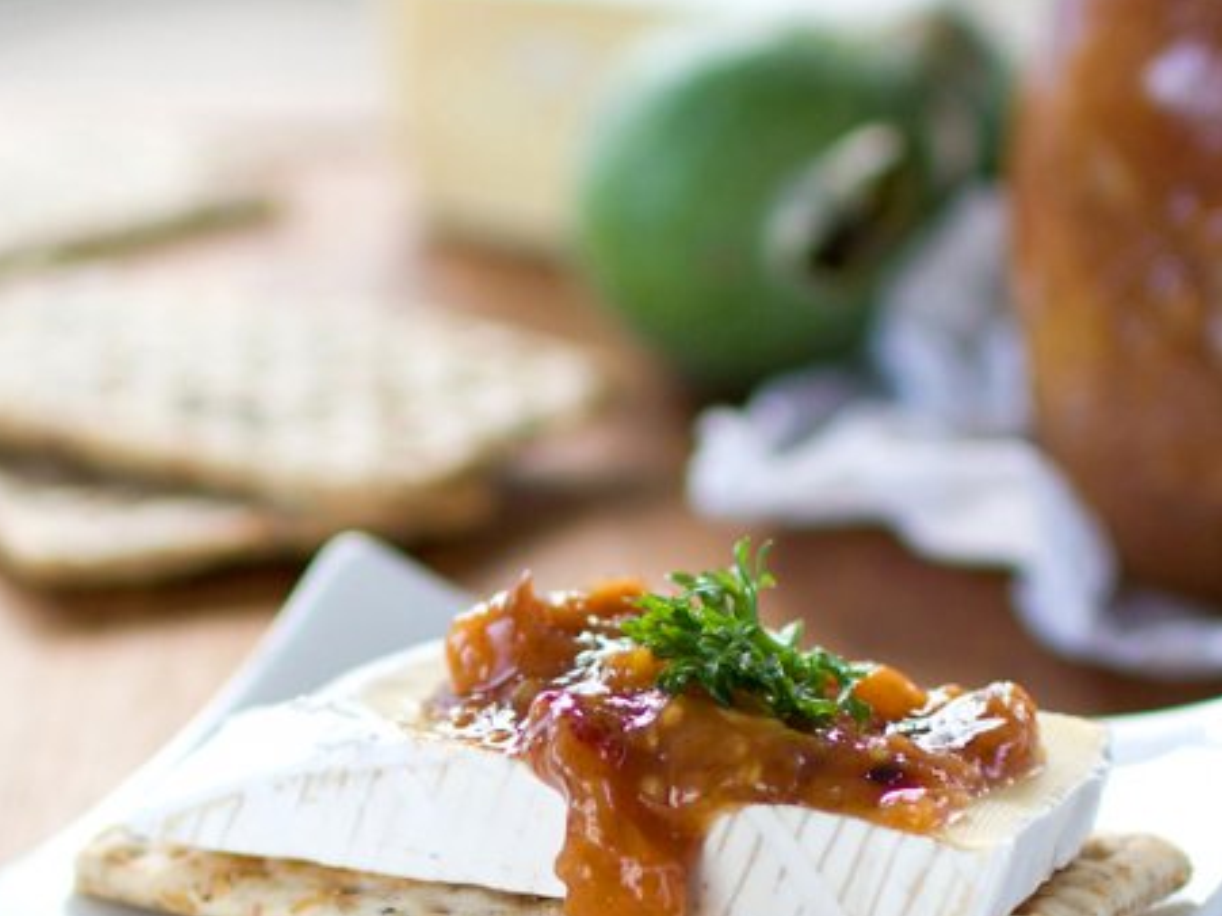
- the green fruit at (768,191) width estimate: 4.3 centimeters
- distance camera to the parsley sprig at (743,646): 29.0 centimeters
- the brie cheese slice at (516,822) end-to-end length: 6.8 centimeters
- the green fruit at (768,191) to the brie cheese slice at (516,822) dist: 16.9 centimeters
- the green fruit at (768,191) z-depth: 44.3 centimeters
